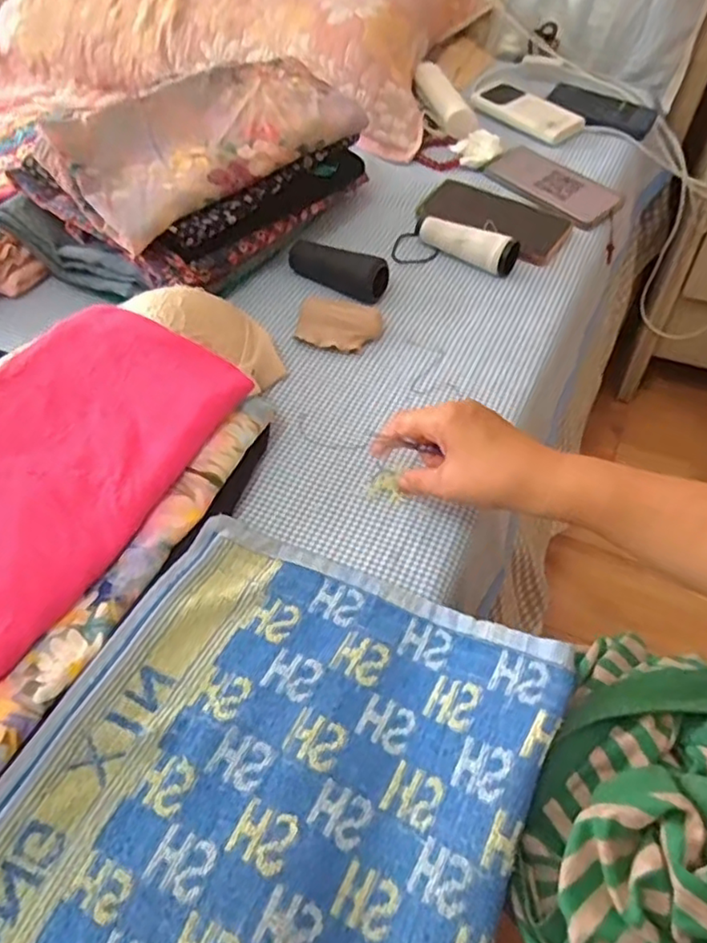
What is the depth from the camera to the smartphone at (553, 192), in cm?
76.0
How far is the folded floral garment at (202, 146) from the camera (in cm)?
63.6
